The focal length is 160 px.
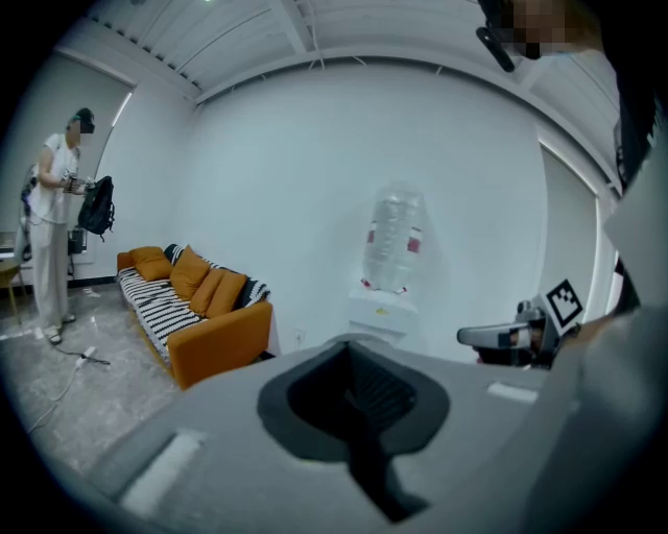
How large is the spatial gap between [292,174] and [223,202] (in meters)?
0.663

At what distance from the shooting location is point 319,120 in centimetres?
90.6

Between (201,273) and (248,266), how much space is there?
372 millimetres

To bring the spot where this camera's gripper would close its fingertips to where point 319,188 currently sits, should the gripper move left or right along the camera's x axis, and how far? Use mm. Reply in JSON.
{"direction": "left", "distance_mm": 126}

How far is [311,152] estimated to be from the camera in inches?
36.45

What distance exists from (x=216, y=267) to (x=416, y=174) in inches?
59.75

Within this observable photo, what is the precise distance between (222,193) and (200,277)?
28.51 inches

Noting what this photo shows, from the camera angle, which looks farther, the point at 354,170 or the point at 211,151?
the point at 211,151

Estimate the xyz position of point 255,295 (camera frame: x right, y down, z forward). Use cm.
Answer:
(-55.0, 19.5, 95.5)

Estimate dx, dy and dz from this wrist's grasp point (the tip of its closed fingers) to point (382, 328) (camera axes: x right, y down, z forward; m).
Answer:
(0.163, 0.191, 0.473)

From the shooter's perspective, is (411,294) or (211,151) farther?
(211,151)

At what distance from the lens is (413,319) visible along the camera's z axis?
1.883ft

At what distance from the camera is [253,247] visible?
3.394 ft

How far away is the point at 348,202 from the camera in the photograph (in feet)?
2.894

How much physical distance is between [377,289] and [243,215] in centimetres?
107.1

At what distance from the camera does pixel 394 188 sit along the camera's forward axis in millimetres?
642

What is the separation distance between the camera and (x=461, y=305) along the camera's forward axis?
2.550 ft

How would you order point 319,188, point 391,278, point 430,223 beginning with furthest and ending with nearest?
point 319,188
point 430,223
point 391,278

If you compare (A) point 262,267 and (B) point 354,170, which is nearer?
(B) point 354,170

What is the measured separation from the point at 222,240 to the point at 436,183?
1.560 m

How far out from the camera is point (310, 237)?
94.1 centimetres

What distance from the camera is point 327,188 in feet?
2.980

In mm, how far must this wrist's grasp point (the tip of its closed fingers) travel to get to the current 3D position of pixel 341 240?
814

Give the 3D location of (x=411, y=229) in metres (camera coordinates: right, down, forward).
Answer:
(0.298, -0.148, 0.603)

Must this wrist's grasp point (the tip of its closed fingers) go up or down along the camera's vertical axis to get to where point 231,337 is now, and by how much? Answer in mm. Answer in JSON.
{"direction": "down", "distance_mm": 316}

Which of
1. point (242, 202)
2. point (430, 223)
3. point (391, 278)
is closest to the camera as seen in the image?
point (391, 278)

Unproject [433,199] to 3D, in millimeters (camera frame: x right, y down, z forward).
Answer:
(537, -377, 777)
